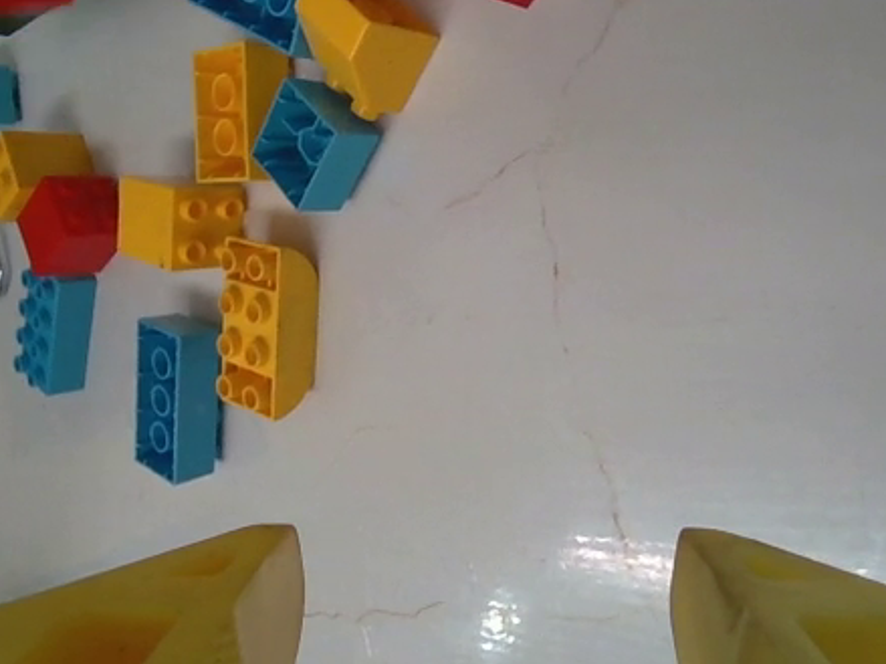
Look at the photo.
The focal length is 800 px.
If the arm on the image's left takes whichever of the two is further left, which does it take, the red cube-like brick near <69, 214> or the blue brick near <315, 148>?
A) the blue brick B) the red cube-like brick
B
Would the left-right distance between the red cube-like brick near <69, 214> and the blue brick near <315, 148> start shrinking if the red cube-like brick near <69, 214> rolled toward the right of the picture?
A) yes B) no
A
